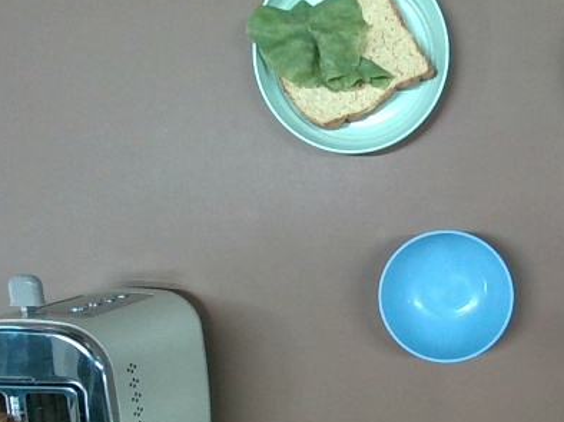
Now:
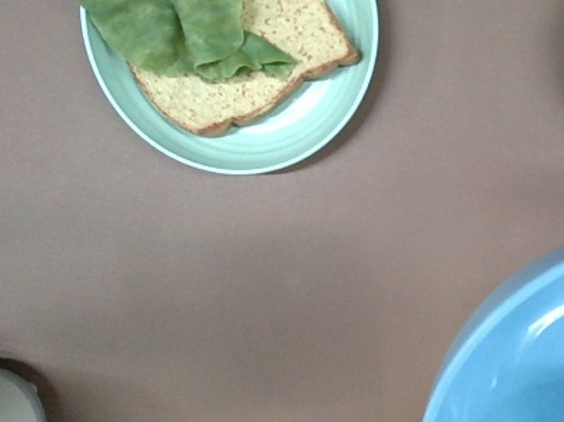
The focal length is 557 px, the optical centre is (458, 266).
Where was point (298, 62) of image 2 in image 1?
[394, 76]
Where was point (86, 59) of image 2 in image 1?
[253, 76]
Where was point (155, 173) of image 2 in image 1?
[289, 155]
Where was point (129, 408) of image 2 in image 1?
[260, 327]
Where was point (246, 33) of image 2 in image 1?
[361, 58]
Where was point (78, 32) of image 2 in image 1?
[249, 59]
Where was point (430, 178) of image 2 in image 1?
[482, 158]
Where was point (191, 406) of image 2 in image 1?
[304, 327]
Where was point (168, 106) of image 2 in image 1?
[304, 107]
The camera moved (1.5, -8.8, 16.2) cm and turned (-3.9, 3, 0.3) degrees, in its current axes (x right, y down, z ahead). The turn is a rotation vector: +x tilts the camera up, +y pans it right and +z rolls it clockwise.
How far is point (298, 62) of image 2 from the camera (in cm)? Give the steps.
Match in image 1: (394, 76)
Lens distortion: small
Corrected for the turn = (394, 76) rotated by (3.9, -3, -0.3) degrees = (361, 31)
Parallax in x = 361 − 298 = 63 px
Pixels from centre = 361 − 458 = -97 px
Depth = (focal length × move right − pixels from centre × move ahead) ÷ parallax = (557 × 1.5 − (-97) × 16.2) ÷ 63 = (835.5 − (-1571.4)) ÷ 63 = 2406.9 ÷ 63 = 38.2 cm
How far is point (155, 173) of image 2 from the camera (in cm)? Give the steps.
Match in image 1: (289, 155)
Lens distortion: small
Corrected for the turn = (289, 155) rotated by (3.9, -3, -0.3) degrees = (253, 114)
Parallax in x = 253 − 155 = 98 px
Pixels from centre = 253 − 458 = -205 px
Depth = (focal length × move right − pixels from centre × move ahead) ÷ parallax = (557 × 1.5 − (-205) × 16.2) ÷ 98 = (835.5 − (-3321)) ÷ 98 = 4156.5 ÷ 98 = 42.4 cm
